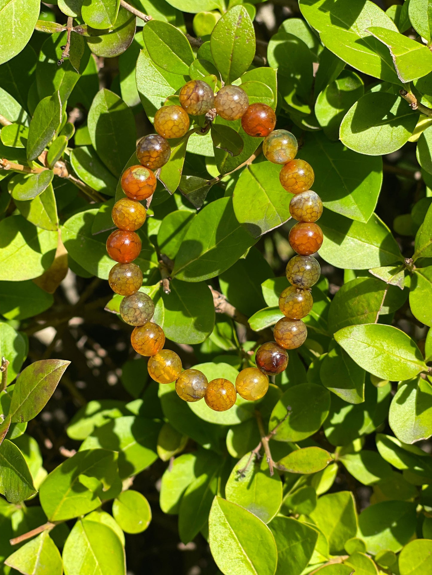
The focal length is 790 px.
Exceeds 3 centimeters in width: the green leaf at x=382, y=350? Return a boolean.

false

Exceeds 7 centimeters in width: the beaded bracelet at x=298, y=241? Return a boolean.

false

Compute the real length of the green leaf at x=382, y=350. A rough figure will do.

The estimated length of the green leaf at x=382, y=350 is 2 centimeters.

Range to the green leaf at x=382, y=350? A rough figure will do.

In this image, the depth of the green leaf at x=382, y=350 is roughly 19 centimeters.

From end to end, how long is the beaded bracelet at x=298, y=241? A rough figure will do.

A ruler laid along the beaded bracelet at x=298, y=241 would read about 8 centimeters.

How far from the camera would you say the round polished bead at x=196, y=98 is? A rough figure will do.

The round polished bead at x=196, y=98 lies at roughly 17 centimeters from the camera.

